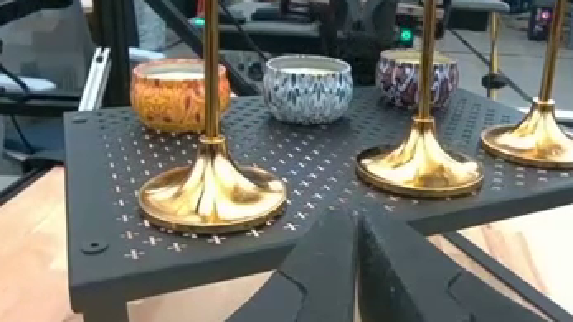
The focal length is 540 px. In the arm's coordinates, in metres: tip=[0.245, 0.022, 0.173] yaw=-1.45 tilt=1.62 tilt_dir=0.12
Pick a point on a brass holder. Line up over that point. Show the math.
Brass holder: pixel (208, 197)
Going straight down, the gripper lands: below the picture
Error right in the picture ≈ -0.050 m
Error up in the picture ≈ 0.110 m
Picture right, in the arm's axes = (cos(yaw), sin(yaw)) = (cos(-1.45), sin(-1.45)) = (0.121, -0.993)
Picture up, in the arm's axes = (-sin(yaw), cos(yaw)) = (0.993, 0.121)
Move = error right × picture right + error up × picture up = -0.050 × (0.121, -0.993) + 0.110 × (0.993, 0.121) = (0.103, 0.063) m
New position = tip + move = (0.245, 0.022) + (0.103, 0.063) = (0.348, 0.085) m
Distance to move = √(0.103² + 0.063²) = 0.121 m
Lined up before moving (within 0.02 m)? 0.121 ≥ 0.02, so no
